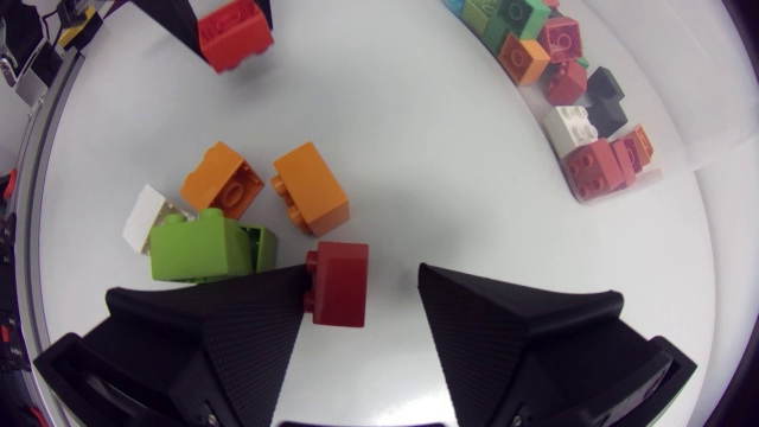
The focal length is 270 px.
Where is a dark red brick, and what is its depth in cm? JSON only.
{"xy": [340, 282], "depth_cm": 9.6}
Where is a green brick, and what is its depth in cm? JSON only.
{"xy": [203, 247], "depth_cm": 7.4}
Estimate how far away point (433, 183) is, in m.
0.142
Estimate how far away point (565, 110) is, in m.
0.131
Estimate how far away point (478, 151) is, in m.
0.151
